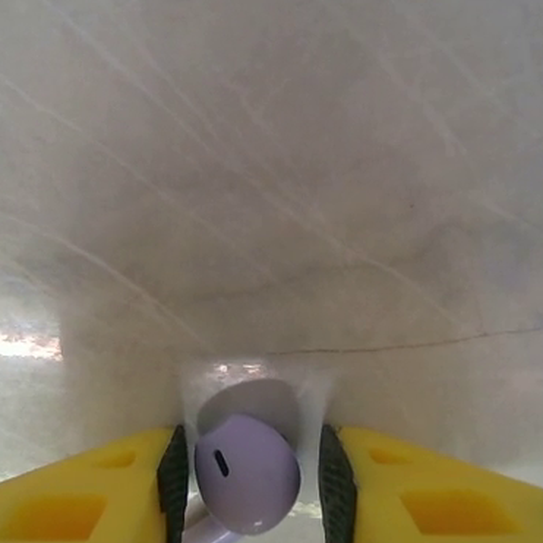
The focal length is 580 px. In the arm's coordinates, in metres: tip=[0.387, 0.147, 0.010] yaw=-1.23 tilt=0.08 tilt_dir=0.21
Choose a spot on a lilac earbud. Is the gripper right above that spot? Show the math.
Lilac earbud: at (246, 474)
Where the gripper would land: (251, 456)
Gap right in the image ~ -0.001 m
Gap up in the image ~ 0.003 m
Image right, in the arm's axes = (cos(yaw), sin(yaw)) = (cos(-1.23), sin(-1.23)) = (0.334, -0.942)
Image up, in the arm's axes = (-sin(yaw), cos(yaw)) = (0.942, 0.334)
Move = gap right * image right + gap up * image up = -0.001 * (0.334, -0.942) + 0.003 * (0.942, 0.334) = (0.002, 0.002) m
Goal = tip + move = (0.387, 0.147) + (0.002, 0.002) = (0.389, 0.149) m
Length of the move = sqrt(0.002**2 + 0.002**2) = 0.003 m
Lined up (within 0.02 m)? 0.003 < 0.02, so yes
